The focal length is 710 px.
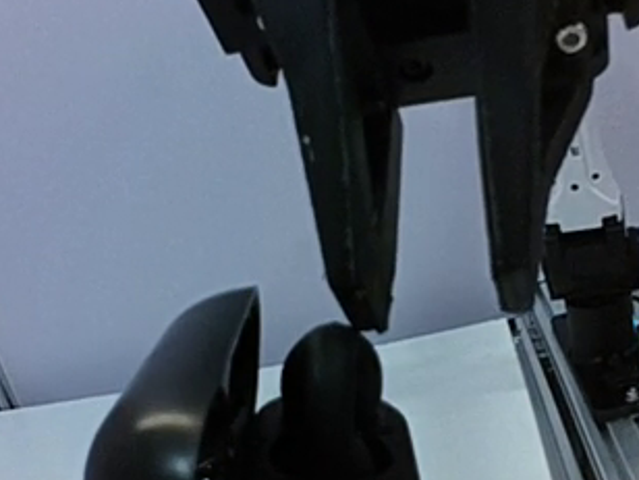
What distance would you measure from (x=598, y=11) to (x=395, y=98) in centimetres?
5.1

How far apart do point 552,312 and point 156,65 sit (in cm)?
52.4

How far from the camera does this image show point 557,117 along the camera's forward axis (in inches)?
5.14

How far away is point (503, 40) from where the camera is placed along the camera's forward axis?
97 mm

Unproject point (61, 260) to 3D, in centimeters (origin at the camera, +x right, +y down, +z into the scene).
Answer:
(-33.4, 2.8, 87.3)

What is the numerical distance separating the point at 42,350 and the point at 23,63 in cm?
38.6

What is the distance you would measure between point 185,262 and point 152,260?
4.3 cm

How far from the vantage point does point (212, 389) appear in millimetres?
75

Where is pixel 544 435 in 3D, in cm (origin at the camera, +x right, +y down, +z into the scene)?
(18.1, 15.7, 53.4)

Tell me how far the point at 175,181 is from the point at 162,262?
0.340ft

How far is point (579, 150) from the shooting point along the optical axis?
514 mm

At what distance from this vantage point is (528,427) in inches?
21.71

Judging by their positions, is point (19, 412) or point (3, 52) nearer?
point (3, 52)

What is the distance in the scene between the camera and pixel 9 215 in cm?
86.8

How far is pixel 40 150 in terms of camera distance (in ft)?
2.747

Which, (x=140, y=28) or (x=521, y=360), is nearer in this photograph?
(x=521, y=360)

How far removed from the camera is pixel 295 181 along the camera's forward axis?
2.645 feet

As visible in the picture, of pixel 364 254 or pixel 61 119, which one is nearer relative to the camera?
pixel 364 254

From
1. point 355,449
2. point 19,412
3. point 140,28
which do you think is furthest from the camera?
point 19,412

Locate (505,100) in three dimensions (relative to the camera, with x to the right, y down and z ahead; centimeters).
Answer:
(2.6, -2.0, 9.7)

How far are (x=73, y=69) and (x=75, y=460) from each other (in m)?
0.454

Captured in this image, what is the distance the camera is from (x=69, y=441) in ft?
2.465

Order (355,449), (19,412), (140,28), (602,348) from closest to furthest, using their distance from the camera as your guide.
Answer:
(355,449), (602,348), (140,28), (19,412)
